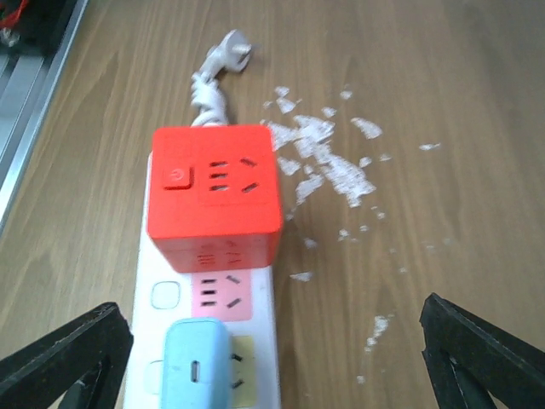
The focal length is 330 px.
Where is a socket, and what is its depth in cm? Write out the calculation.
Position in the image: (222, 293)
Endpoints: (192, 296), (250, 296)
Apparent span = 250 - 192 = 58 px
Physical span ≈ 3.3 cm
Distance from the camera = focal length · physical span / apparent span = 330 · 3.3 / 58 = 18.8 cm
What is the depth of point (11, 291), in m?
0.213
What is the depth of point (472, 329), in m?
0.074
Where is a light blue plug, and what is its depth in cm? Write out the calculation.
Position in the image: (197, 375)
Endpoints: (163, 363), (230, 363)
Apparent span = 230 - 163 = 67 px
Physical span ≈ 2.7 cm
Distance from the camera = focal length · physical span / apparent span = 330 · 2.7 / 67 = 13.3 cm
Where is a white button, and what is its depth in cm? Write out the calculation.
Position in the image: (165, 293)
Endpoints: (152, 295), (179, 295)
Apparent span = 179 - 152 = 27 px
Physical span ≈ 1.5 cm
Distance from the camera = focal length · physical span / apparent span = 330 · 1.5 / 27 = 18.3 cm
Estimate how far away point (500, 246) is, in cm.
24.5
